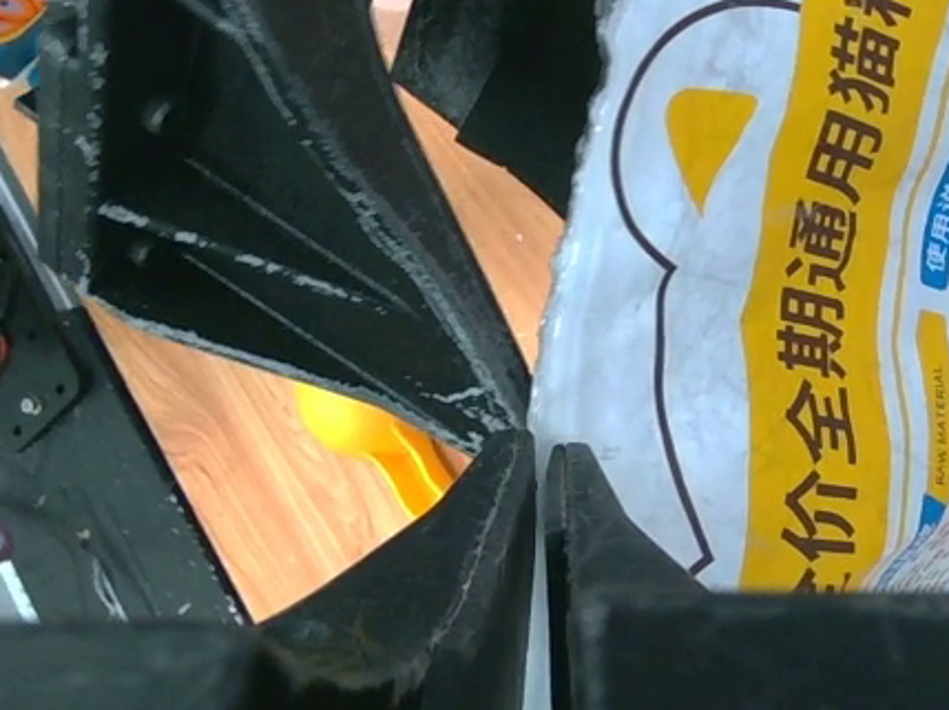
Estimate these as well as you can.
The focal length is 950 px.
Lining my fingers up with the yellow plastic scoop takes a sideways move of 0.099 m to the left.
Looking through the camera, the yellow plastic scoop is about 0.446 m away.
